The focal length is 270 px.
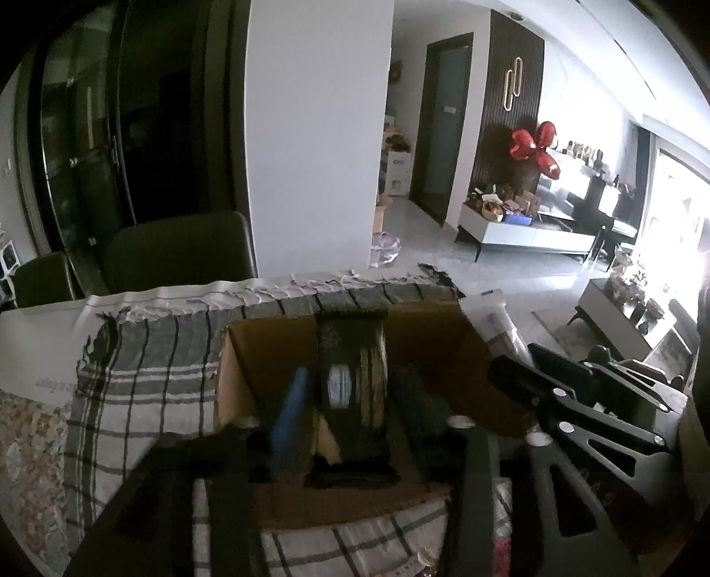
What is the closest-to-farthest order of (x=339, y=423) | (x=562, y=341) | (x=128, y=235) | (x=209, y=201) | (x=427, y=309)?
(x=339, y=423)
(x=427, y=309)
(x=128, y=235)
(x=209, y=201)
(x=562, y=341)

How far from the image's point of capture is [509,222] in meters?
1.914

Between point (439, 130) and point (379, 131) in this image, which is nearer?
point (379, 131)

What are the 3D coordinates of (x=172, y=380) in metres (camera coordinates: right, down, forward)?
(-0.251, 0.110, 0.312)

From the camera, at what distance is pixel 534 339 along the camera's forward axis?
58.19 inches

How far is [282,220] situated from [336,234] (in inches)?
11.01

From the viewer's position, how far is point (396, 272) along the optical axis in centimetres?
54.7

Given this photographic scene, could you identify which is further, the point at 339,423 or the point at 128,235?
the point at 128,235

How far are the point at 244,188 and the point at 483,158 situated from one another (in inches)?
78.02

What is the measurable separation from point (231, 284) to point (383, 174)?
3.168m

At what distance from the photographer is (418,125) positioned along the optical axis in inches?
107.57

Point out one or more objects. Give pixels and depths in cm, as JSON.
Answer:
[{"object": "open cardboard box", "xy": [249, 355], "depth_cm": 21.5}, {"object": "black cheese cracker pack", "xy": [351, 382], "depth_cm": 11.3}, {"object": "checked cloth", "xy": [142, 382], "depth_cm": 29.8}]

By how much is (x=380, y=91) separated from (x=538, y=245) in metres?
2.116

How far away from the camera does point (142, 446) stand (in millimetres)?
227

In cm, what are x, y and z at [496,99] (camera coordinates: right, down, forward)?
(120.0, -168.6, 156.3)

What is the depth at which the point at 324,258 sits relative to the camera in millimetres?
1403

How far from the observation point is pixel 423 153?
2.867 metres

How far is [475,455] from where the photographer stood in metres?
0.062
